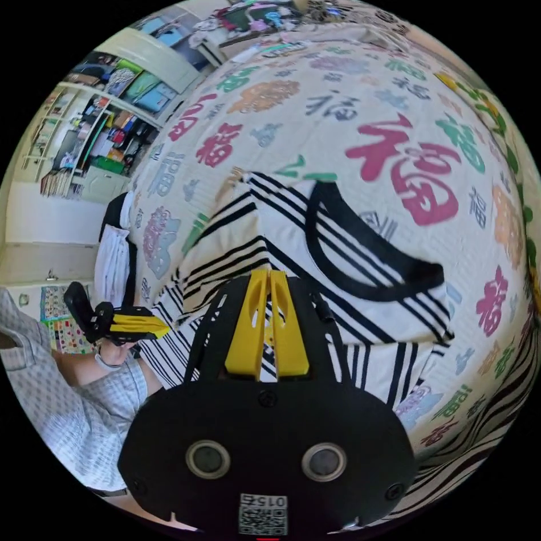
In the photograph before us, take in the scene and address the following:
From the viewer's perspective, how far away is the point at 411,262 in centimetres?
17.2

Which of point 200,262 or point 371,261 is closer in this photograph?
point 371,261

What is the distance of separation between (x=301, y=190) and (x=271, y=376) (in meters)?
0.31

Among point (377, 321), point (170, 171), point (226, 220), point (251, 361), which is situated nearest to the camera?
point (251, 361)

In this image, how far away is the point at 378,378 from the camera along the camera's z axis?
7.31 inches

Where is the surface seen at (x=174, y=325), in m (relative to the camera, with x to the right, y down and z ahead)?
(-0.233, 0.131, 0.334)

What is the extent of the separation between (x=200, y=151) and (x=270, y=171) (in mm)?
233

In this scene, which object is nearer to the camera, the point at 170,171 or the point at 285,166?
the point at 285,166

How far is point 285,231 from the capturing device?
23.6cm

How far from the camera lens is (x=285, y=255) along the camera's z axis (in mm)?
235

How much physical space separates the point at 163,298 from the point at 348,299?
1.351 ft

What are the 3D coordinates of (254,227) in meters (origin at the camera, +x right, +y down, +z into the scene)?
(-0.026, -0.069, 0.252)

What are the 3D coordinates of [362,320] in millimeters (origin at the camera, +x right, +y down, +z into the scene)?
(130, 70, 197)

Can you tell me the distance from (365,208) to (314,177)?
0.09 meters

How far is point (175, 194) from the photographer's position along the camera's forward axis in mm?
347

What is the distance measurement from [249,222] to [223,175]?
135 mm

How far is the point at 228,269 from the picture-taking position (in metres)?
0.27

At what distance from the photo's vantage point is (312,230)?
0.22m

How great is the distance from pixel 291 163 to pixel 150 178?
0.51 meters

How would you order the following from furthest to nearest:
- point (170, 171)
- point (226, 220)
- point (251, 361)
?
point (170, 171) > point (226, 220) > point (251, 361)

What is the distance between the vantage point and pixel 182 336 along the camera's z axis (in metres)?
0.33

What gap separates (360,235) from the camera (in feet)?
0.65

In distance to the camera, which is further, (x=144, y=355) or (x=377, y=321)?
(x=144, y=355)
